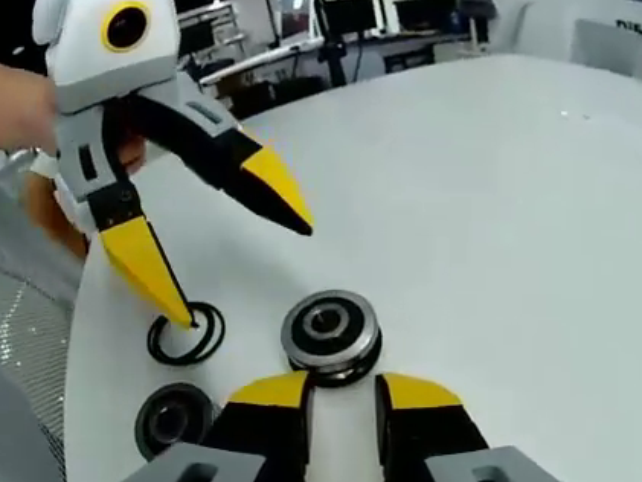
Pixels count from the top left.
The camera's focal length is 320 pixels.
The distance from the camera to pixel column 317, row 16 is 21.9 in.
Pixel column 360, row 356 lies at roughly 4.8 in from the camera.
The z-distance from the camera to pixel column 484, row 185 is 8.7 in.
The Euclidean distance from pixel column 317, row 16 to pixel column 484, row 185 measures 22.0 in.
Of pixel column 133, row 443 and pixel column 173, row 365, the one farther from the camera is pixel column 173, row 365.
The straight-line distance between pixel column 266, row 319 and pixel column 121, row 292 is 5.2 in.
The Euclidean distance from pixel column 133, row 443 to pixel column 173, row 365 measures 2.0 in.
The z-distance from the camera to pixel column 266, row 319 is 6.6 in.
